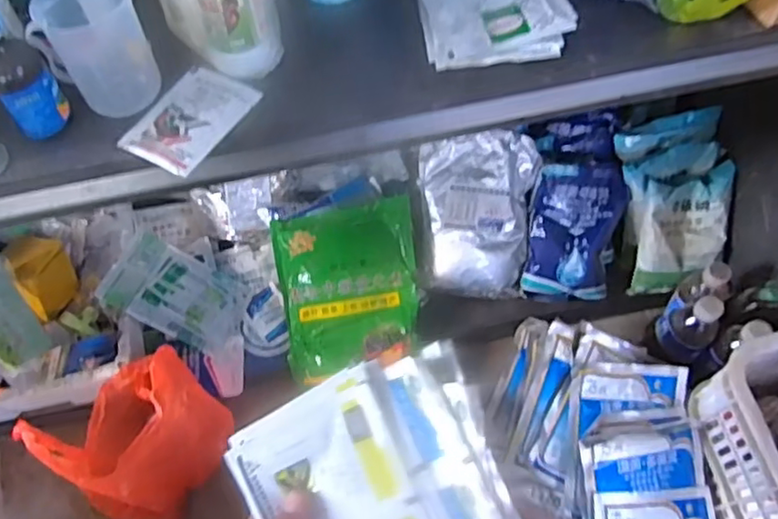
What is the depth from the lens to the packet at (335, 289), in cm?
98.5
